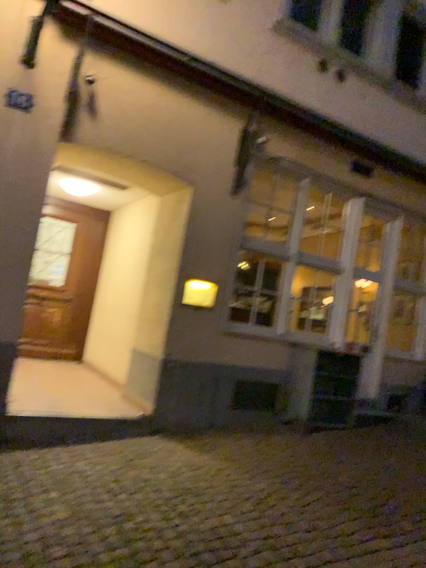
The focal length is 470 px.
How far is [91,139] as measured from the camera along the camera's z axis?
436 centimetres

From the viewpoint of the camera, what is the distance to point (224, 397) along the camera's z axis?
4918 mm

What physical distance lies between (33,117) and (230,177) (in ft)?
6.51

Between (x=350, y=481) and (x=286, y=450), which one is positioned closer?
(x=350, y=481)

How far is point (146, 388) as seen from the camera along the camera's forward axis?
474cm

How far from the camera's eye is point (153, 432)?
4598mm

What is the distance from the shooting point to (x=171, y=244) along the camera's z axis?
488 cm

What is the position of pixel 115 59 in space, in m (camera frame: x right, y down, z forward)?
(-0.91, -2.05, 4.45)

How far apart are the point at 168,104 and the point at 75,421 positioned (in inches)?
124

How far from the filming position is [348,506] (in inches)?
126

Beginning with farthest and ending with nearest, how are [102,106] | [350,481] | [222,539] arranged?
[102,106] → [350,481] → [222,539]

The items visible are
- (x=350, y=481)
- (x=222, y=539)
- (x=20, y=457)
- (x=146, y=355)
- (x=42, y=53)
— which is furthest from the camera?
(x=146, y=355)

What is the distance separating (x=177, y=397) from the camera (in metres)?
4.83

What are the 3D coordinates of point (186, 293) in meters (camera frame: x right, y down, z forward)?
(-0.27, 0.15, 4.86)

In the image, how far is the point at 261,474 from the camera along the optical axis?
12.0 feet

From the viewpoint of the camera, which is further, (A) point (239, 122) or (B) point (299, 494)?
(A) point (239, 122)

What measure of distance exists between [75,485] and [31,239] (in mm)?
2096

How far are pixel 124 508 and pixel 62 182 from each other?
3.29 meters

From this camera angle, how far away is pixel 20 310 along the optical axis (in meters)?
4.07

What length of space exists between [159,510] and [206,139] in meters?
3.48

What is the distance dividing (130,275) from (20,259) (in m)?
1.19

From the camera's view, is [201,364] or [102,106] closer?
[102,106]

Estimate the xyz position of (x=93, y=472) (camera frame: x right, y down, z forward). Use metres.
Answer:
(-0.85, 1.39, 3.38)
